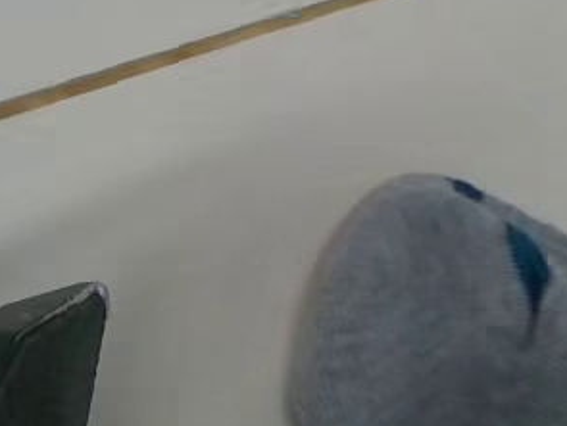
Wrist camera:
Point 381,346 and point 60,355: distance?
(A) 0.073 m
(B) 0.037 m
(A)
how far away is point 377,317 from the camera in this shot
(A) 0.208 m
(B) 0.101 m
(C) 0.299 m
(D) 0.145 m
(D)
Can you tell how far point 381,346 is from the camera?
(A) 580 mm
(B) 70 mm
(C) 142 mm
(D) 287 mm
(C)
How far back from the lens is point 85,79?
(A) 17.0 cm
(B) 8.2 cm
(A)
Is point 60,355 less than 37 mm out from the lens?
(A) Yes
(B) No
(B)
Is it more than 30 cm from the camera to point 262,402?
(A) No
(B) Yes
(A)
